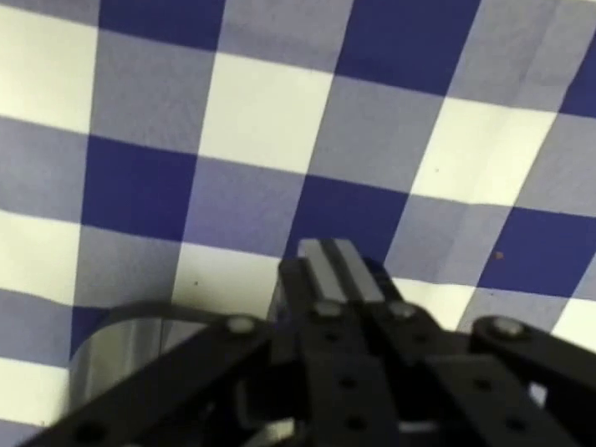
As for the point at [61, 162] and the point at [478, 403], the farther away is the point at [61, 162].
The distance of the toaster at [108, 359] from the point at [478, 403] is about 170 millimeters.
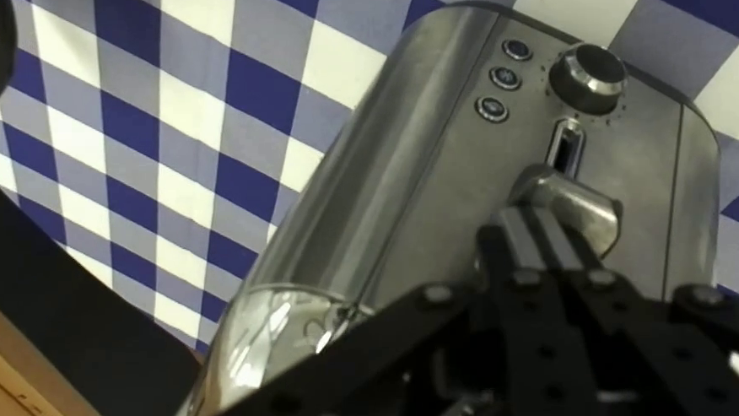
As for the round knob at [590, 78] and the point at [318, 3], the farther away is the point at [318, 3].
The distance of the point at [318, 3] from the round knob at [590, 78] is about 144 millimeters.
